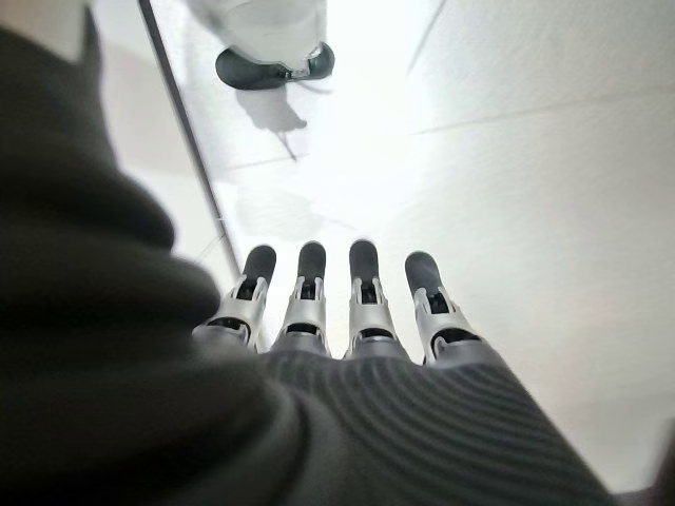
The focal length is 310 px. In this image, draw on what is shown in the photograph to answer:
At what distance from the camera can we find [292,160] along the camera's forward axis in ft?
1.787

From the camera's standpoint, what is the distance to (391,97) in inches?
19.62

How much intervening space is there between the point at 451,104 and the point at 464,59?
6.3 centimetres

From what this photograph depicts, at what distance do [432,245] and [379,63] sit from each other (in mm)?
320

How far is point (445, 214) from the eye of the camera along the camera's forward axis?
564mm

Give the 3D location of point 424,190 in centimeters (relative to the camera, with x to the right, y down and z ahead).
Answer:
(20.0, -11.5, 55.0)

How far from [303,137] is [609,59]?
1.565 ft

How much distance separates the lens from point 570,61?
1.517 ft

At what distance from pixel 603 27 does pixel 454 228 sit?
35.6cm

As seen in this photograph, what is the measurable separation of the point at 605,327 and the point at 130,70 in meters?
0.952

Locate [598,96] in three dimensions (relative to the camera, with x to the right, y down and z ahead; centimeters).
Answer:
(44.6, -24.7, 47.6)

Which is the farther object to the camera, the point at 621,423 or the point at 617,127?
the point at 621,423

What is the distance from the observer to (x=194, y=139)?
0.537 meters

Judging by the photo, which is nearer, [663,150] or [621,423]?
[663,150]

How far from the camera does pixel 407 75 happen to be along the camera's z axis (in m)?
0.485

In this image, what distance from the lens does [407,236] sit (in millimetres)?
586

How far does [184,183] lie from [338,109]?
11.13 inches

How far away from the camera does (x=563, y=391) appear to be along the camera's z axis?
0.692 meters

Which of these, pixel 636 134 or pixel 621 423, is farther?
pixel 621 423

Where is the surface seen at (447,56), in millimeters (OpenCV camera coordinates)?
(207, -302, 472)

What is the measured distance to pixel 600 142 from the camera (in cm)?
49.9
